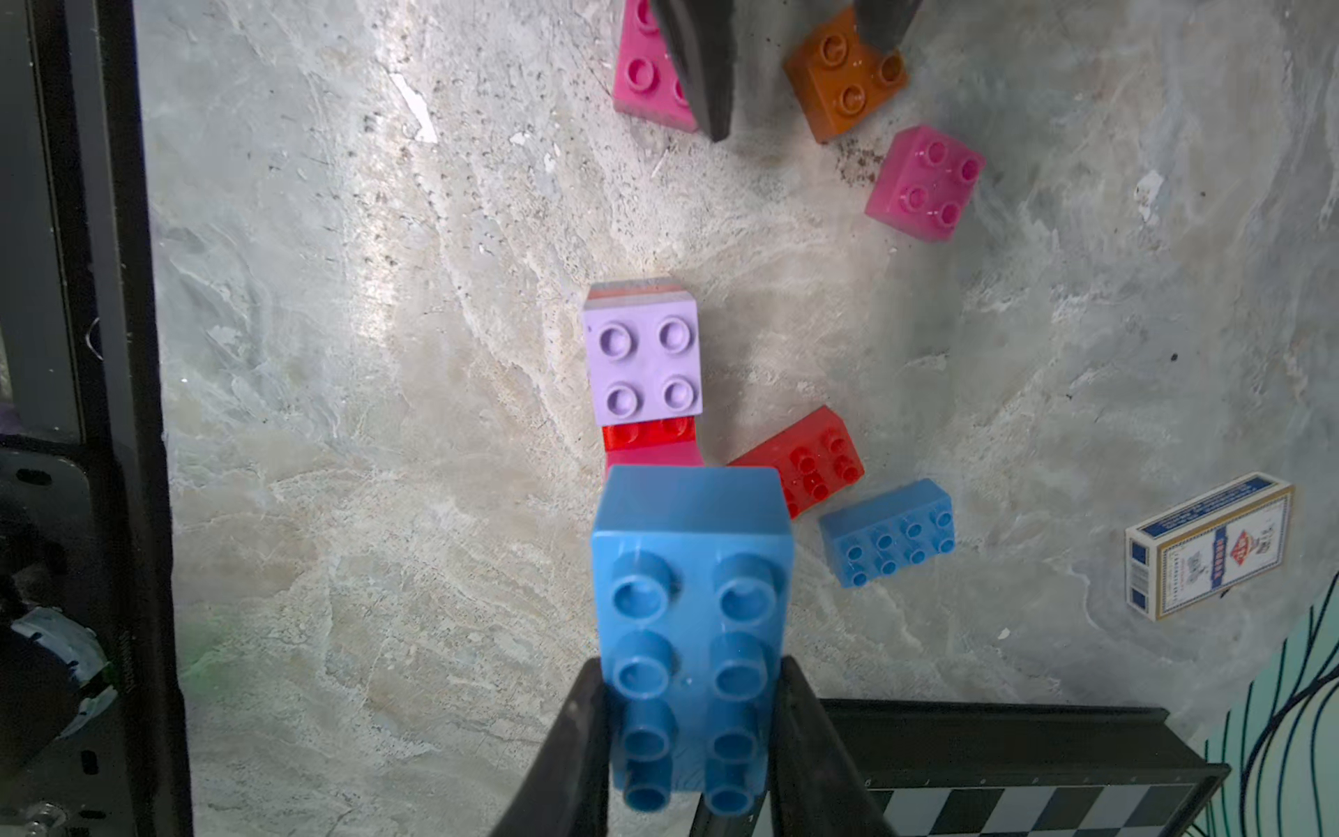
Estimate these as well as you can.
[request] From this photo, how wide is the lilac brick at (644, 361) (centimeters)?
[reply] 3.5
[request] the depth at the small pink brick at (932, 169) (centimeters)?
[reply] 18.2
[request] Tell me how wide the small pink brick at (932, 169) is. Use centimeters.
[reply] 3.7
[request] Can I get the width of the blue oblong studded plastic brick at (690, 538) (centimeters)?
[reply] 3.1
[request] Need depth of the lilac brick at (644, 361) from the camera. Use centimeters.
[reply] 14.8
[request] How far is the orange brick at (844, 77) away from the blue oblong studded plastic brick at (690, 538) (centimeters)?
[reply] 16.9
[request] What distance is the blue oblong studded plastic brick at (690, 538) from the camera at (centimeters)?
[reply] 7.6
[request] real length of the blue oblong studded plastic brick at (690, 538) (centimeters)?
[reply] 6.0
